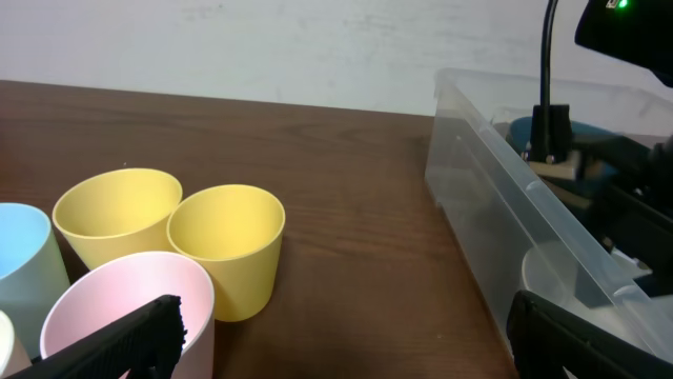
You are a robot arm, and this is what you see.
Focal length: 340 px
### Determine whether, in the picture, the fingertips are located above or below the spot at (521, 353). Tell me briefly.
The fingertips appear above the spot at (521, 353) in the picture.

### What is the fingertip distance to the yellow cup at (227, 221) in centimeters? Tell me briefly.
About 20.0 centimetres straight-line.

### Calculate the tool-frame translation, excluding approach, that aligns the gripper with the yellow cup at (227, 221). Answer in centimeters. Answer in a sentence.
It's 8.9 centimetres left and 7.1 centimetres down in the gripper's frame.

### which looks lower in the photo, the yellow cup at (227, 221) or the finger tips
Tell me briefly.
The finger tips are lower in the photo.

